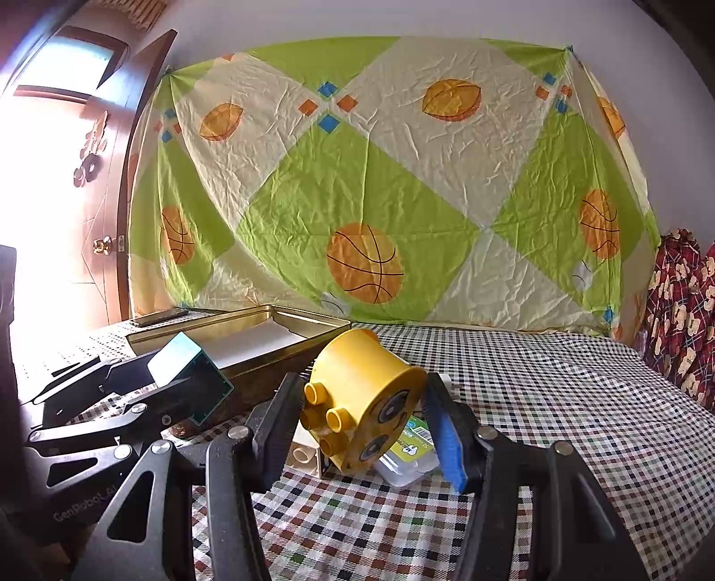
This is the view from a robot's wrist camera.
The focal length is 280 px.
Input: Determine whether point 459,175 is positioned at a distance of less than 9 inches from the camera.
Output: nope
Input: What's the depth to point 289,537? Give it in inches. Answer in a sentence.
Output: From the viewpoint of this photo, point 289,537 is 4.4 inches away.
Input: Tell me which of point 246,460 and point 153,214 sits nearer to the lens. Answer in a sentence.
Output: Weighing point 246,460 against point 153,214 for camera distance, the nearer is point 246,460.
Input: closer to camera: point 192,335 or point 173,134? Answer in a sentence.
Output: Between point 192,335 and point 173,134, the one more in the foreground is point 192,335.
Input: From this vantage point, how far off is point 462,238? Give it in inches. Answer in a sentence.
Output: Point 462,238 sits 19.4 inches from the camera.
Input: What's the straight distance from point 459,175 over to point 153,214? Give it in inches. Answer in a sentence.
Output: The distance of point 459,175 from point 153,214 is about 32.3 inches.
